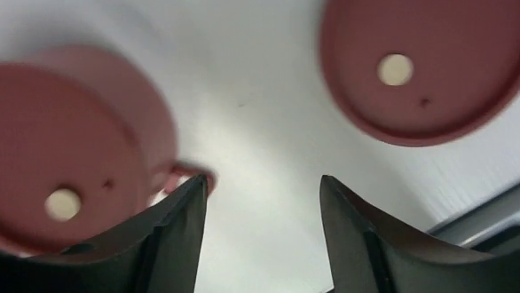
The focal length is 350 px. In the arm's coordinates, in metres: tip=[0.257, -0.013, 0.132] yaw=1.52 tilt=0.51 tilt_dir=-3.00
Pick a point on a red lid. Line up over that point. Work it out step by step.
Red lid: pixel (432, 30)
Where the gripper would land: (281, 106)
Offset right in the picture ~ 0.100 m
Offset up in the picture ~ 0.056 m
Picture right, in the arm's axes = (cos(yaw), sin(yaw)) = (cos(1.52), sin(1.52)) = (0.051, 0.999)
Picture up, in the arm's axes = (-sin(yaw), cos(yaw)) = (-0.999, 0.051)
Move = offset right * picture right + offset up * picture up = 0.100 * (0.051, 0.999) + 0.056 * (-0.999, 0.051) = (-0.051, 0.103) m
New position = tip + move = (0.257, -0.013) + (-0.051, 0.103) = (0.206, 0.090) m
Distance to move = sqrt((-0.051)**2 + 0.103**2) = 0.115 m
Lined up to begin with (within 0.02 m)? 0.115 >= 0.02, so no
